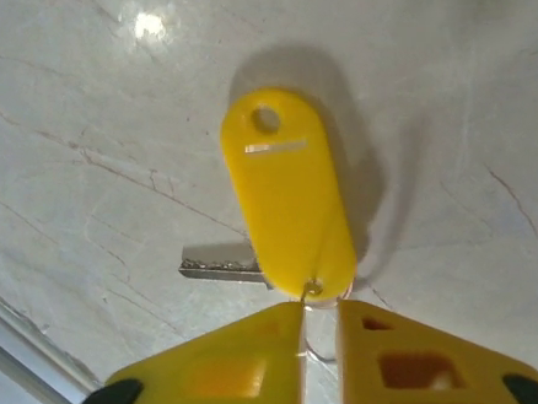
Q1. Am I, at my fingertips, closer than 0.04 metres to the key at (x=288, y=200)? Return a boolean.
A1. true

